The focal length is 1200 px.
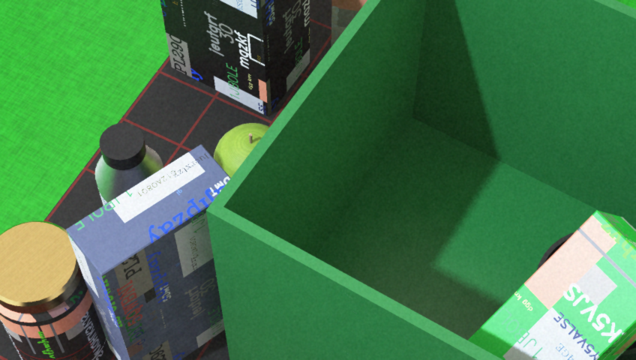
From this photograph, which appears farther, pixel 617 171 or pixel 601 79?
pixel 617 171

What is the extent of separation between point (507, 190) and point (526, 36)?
0.159 meters

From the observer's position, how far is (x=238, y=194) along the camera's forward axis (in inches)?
26.95

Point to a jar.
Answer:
(46,295)

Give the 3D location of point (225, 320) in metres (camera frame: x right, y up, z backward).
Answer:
(-0.061, -0.093, -0.794)

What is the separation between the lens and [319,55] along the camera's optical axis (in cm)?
100.3

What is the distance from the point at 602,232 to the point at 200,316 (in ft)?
0.962

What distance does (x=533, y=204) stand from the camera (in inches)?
36.40

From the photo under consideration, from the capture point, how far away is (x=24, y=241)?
775 mm

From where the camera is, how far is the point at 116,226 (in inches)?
28.12

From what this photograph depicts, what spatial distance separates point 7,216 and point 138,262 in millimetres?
1131

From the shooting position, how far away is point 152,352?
2.686 feet

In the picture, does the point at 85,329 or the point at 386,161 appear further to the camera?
the point at 386,161

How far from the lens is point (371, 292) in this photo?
645 mm

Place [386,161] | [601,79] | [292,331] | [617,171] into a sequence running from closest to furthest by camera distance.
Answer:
[292,331], [601,79], [617,171], [386,161]

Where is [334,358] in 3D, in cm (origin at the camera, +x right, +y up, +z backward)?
(1.0, -11.0, -73.7)

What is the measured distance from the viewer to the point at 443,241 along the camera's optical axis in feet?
2.978

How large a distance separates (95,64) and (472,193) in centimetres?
113.1
